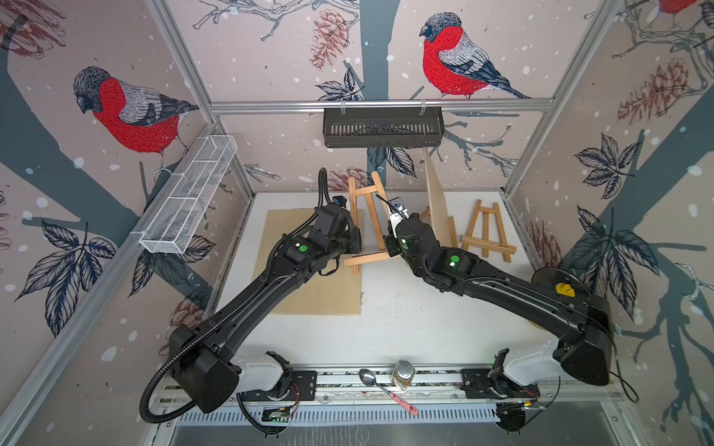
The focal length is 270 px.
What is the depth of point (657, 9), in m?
0.601
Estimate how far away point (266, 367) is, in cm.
58.7
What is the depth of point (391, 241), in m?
0.647
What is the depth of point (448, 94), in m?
0.945
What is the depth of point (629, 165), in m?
0.651
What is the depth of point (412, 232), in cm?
52.3
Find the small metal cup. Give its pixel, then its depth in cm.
(403, 374), 67.0 cm
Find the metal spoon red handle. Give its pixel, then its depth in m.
(367, 377), 0.760 m
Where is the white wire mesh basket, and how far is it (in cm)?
(169, 232), 70.6 cm
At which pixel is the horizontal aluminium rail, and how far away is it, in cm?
(423, 107), 91.6 cm
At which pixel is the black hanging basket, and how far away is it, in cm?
(347, 127), 107.8 cm
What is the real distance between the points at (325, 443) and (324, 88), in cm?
103.6
